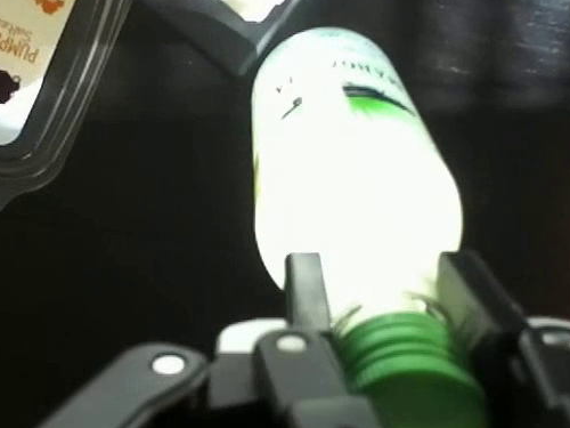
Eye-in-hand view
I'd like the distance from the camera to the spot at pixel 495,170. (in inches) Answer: about 15.3 in
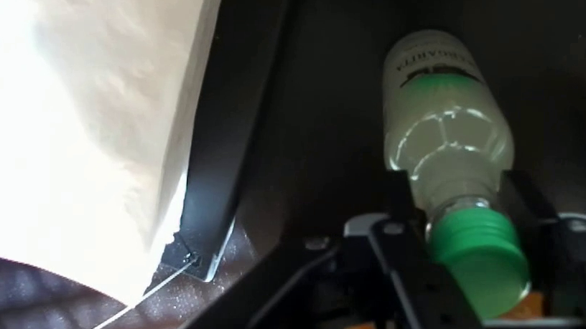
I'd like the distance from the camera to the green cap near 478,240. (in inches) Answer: about 5.1 in
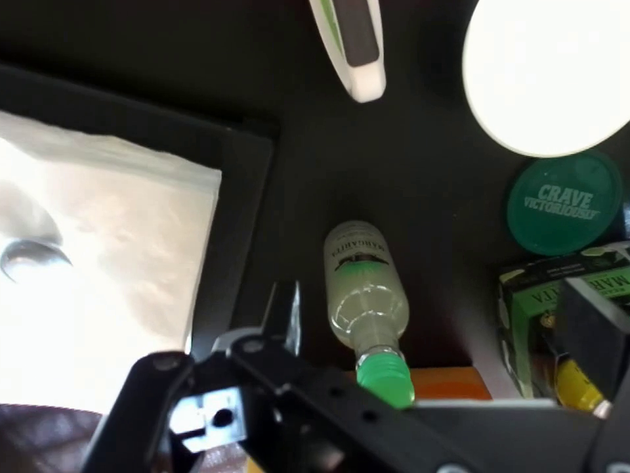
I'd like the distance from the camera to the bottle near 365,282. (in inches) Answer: about 10.9 in
